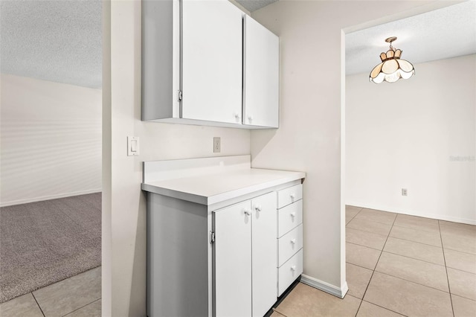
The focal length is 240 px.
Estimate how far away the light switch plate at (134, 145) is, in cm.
139.1
